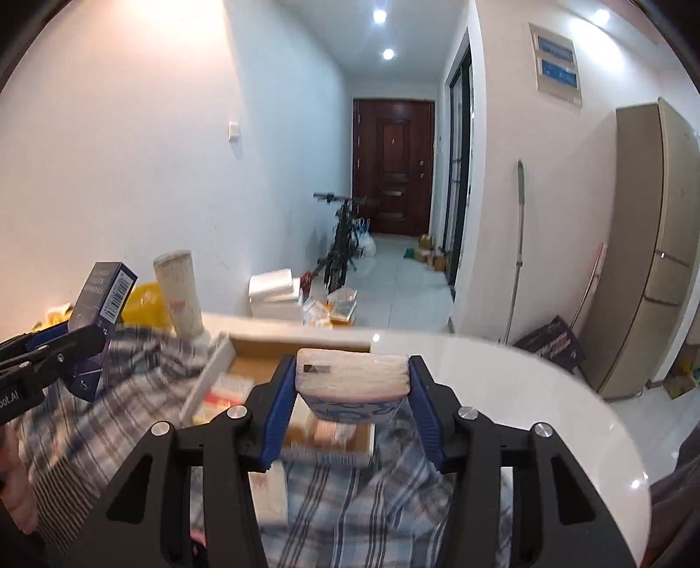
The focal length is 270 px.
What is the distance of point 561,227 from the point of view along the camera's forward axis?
44.05 inches

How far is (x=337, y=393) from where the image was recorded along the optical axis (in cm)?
9.9

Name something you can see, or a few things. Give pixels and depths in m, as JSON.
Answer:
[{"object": "round white table", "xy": [524, 414], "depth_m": 0.312}, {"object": "tall paper tube", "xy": [180, 297], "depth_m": 0.432}, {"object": "plaid shirt", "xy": [350, 516], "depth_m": 0.192}, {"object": "open cardboard box", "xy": [212, 371], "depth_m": 0.347}]

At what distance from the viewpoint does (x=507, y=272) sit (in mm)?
1302

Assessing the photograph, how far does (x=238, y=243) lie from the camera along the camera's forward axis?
1.33 metres

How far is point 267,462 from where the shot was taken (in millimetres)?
61

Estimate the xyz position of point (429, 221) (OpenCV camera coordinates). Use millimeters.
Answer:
(1217, -1057, 3822)

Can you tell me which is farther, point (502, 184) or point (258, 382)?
point (502, 184)

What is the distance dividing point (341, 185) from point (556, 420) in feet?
11.23

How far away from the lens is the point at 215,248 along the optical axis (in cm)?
114.6

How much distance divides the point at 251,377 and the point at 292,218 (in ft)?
5.79

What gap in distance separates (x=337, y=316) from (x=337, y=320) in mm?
29

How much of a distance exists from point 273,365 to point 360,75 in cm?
392.1

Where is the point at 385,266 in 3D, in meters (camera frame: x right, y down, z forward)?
(0.405, -0.284, 2.936)

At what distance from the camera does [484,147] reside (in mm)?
1105

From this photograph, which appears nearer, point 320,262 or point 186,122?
point 186,122

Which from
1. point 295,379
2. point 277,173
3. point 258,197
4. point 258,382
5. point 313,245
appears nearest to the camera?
point 295,379

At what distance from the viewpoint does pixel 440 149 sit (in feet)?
9.76
